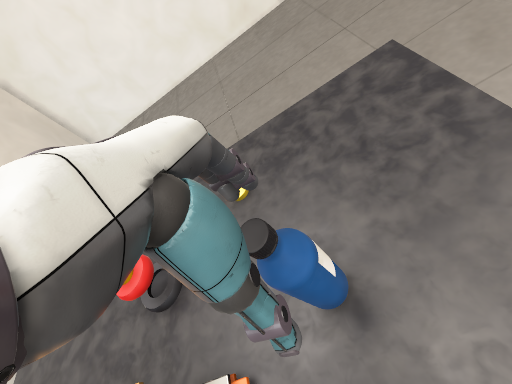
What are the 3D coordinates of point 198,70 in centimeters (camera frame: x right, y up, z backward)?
(-74.2, 156.7, -320.9)

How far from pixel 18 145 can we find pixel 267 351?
137.37 inches

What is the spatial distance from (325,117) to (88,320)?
1.782 ft

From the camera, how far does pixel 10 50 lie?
2.649 m

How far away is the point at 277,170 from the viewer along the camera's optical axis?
20.96 inches

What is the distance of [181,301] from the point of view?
493mm

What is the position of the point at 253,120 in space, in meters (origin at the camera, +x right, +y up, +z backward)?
(-0.021, 0.604, -2.101)

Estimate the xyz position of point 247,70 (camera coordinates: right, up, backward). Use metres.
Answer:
(-0.088, 1.253, -2.565)

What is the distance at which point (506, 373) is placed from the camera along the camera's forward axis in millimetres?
248

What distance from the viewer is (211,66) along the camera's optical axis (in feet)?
10.056

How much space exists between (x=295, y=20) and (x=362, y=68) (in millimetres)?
2511

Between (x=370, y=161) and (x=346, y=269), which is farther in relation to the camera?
(x=370, y=161)

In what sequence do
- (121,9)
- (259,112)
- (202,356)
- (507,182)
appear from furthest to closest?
(121,9) → (259,112) → (202,356) → (507,182)

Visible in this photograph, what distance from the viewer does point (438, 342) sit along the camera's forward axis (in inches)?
11.14

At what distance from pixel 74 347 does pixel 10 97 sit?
359.1 centimetres

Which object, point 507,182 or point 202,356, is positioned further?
point 202,356

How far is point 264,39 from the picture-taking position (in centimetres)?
270.5

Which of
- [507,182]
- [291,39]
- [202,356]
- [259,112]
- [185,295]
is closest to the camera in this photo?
[507,182]

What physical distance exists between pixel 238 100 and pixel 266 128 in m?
1.905

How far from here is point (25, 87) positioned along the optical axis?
2929 mm

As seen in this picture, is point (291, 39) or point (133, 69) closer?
point (291, 39)

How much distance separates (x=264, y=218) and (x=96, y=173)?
42.3cm

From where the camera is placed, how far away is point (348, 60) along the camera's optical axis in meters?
1.865
